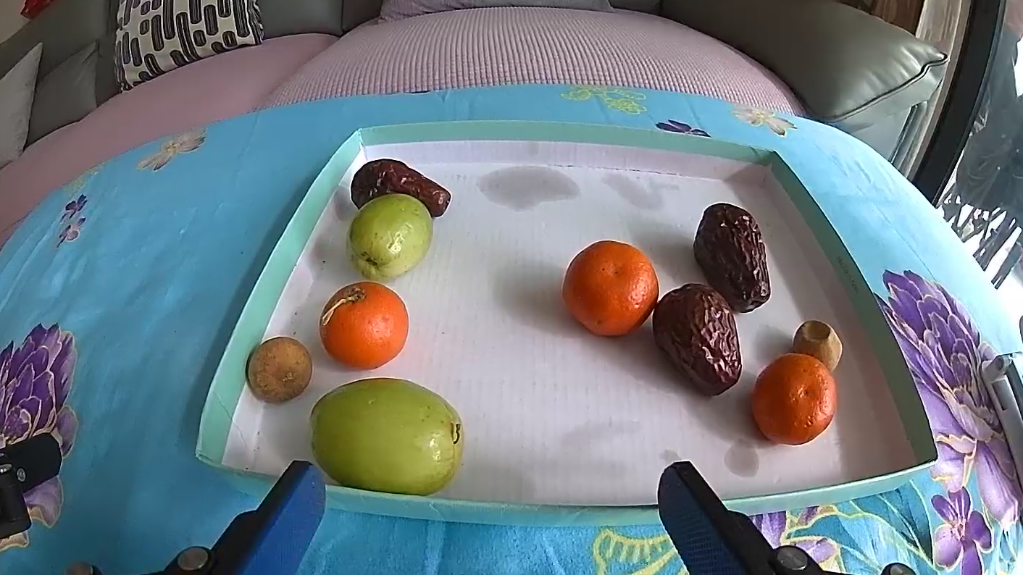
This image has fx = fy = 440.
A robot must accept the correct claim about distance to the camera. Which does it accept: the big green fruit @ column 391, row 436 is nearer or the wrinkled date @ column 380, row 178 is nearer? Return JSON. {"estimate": "the big green fruit is nearer"}
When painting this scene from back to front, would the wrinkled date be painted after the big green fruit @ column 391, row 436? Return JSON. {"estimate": "no"}
